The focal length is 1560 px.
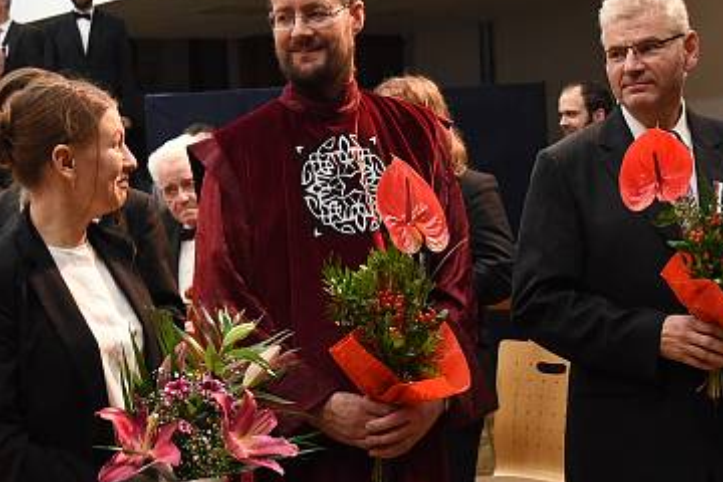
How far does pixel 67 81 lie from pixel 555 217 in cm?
96

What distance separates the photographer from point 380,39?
47.9 ft

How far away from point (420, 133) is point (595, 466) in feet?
2.37

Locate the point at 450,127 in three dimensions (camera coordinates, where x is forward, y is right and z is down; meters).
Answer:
(3.43, 0.19, -0.25)

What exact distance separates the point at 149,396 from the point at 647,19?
1.21 m

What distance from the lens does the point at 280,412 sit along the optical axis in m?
2.52

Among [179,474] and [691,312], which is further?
[691,312]

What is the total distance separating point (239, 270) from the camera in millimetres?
2582

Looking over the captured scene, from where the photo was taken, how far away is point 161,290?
2.92 meters

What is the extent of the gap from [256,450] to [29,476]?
1.25ft

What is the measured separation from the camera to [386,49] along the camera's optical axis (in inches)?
580

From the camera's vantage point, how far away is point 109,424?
8.19ft

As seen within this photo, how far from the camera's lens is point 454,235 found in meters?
2.74

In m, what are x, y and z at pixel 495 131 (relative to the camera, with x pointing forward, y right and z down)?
(9.74, 0.83, -0.68)

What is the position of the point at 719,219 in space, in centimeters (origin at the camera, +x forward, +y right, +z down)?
(275, 62, -4)

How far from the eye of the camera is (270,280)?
2.59 metres

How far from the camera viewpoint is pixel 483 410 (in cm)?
283

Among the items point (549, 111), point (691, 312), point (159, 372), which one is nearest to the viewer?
point (159, 372)

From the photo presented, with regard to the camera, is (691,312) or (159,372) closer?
(159,372)

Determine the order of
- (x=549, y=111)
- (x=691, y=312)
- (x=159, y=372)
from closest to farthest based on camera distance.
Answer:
(x=159, y=372)
(x=691, y=312)
(x=549, y=111)

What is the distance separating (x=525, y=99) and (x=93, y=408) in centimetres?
754

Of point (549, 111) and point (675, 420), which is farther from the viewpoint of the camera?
point (549, 111)

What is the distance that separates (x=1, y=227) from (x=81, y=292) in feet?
3.06
